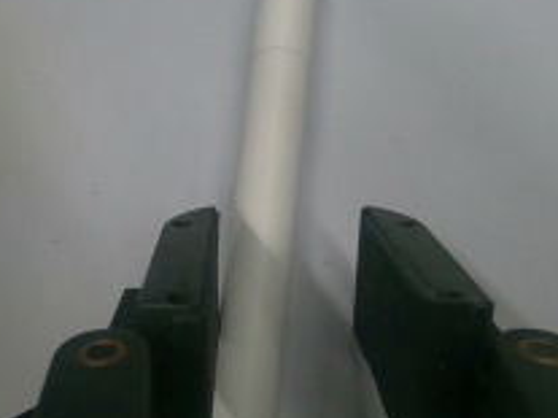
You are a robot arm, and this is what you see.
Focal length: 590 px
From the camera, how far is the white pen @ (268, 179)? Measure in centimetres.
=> 11.7 cm.
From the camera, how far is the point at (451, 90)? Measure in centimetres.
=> 13.1 cm.
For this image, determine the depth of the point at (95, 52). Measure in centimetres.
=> 14.5 cm.
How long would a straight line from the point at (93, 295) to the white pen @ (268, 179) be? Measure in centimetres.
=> 4.6 cm.
